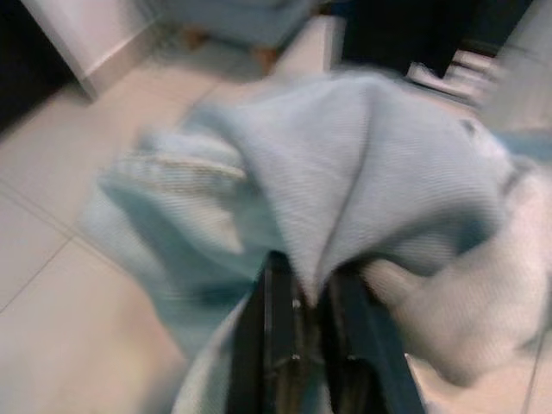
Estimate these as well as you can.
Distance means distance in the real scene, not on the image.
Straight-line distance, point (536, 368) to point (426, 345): 86.7 cm.
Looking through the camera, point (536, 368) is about 71.5 cm away.
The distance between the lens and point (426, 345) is 8.1 cm.
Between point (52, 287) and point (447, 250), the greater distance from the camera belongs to point (52, 287).
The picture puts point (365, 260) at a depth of 8.4 cm.
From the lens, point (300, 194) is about 8.5 cm away.
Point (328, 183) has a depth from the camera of 8.8 cm.
